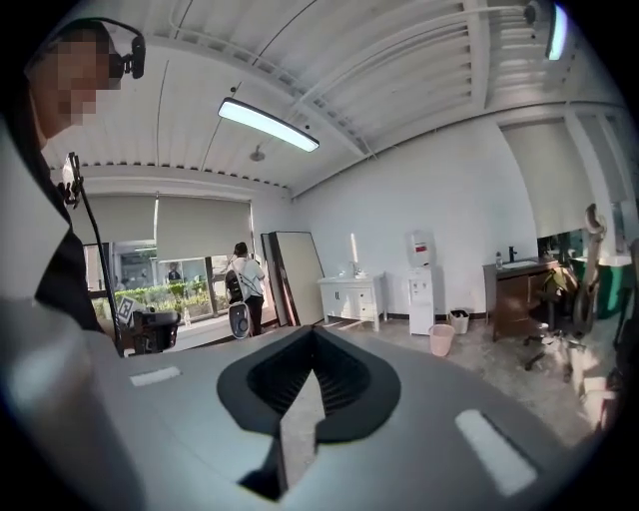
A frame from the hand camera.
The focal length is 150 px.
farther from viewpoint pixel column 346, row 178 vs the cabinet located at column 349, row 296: pixel column 346, row 178
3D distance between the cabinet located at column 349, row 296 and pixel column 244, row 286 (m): 1.6
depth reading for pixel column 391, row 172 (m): 2.2
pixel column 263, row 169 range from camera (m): 2.6
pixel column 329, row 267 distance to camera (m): 3.2
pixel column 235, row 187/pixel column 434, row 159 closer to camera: pixel column 434, row 159
